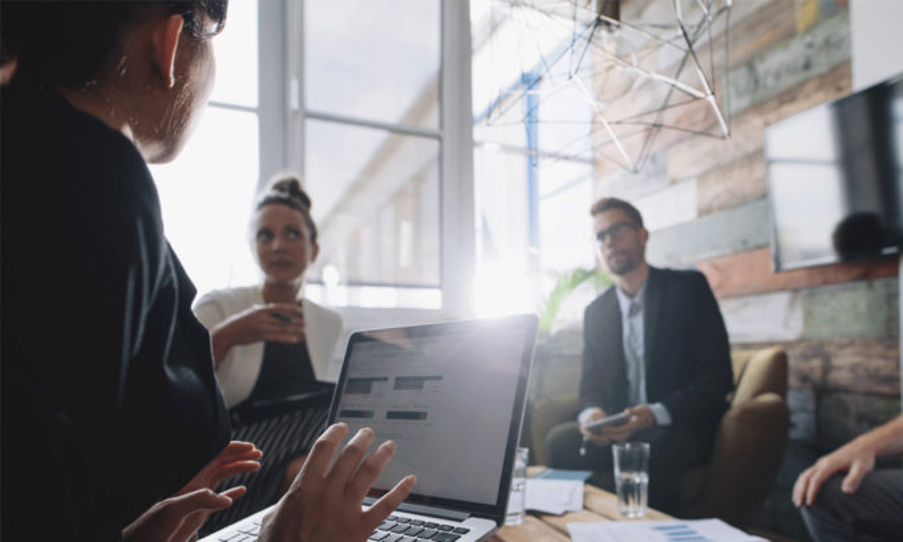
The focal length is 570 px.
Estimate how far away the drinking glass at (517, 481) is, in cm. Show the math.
Endpoints: (525, 447), (513, 525)
Physical size: about 16.2 cm
Apparent size = sqrt((525 - 513)^2 + (525 - 447)^2) = 79 px
Distance = focal length * physical size / apparent size = 570 * 16.2 / 79 = 116.9 cm
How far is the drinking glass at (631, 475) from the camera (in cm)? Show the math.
Endpoints: (630, 442), (630, 518)
Physical size: about 16.7 cm
Apparent size = 518 - 442 = 76 px
Distance = focal length * physical size / apparent size = 570 * 16.7 / 76 = 125.2 cm
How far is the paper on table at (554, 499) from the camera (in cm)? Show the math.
Endpoints: (525, 495), (584, 498)
Physical size: about 14.0 cm
Apparent size = sqrt((584 - 525)^2 + (498 - 495)^2) = 59 px
Distance = focal length * physical size / apparent size = 570 * 14.0 / 59 = 135.3 cm
